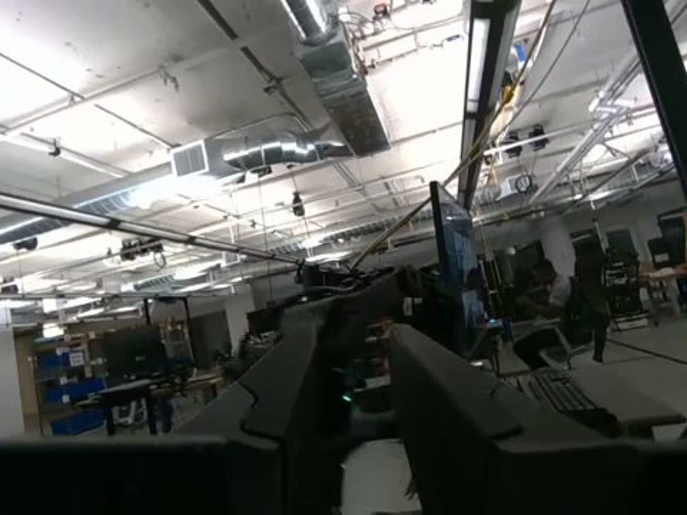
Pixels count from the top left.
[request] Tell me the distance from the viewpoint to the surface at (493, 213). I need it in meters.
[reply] 5.7 m
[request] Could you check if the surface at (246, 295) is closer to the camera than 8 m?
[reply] yep
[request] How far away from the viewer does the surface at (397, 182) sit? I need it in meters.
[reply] 5.6 m
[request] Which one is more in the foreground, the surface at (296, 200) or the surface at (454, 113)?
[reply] the surface at (454, 113)
